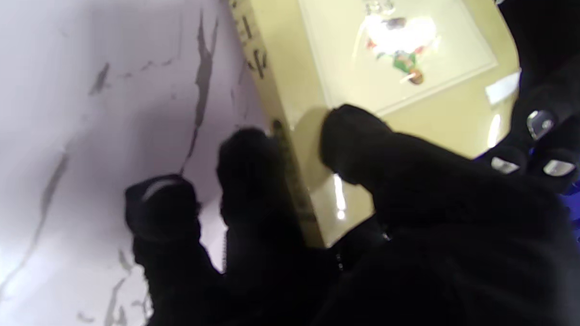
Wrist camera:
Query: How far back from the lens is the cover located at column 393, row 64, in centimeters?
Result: 14.1 cm
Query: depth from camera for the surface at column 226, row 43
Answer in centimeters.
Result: 13.6 cm
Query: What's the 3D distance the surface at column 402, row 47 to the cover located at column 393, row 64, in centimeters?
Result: 1.4 cm
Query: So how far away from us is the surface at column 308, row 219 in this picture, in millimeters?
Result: 109 mm
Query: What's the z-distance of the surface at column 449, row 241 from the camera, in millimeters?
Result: 55 mm
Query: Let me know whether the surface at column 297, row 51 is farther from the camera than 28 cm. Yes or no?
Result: No
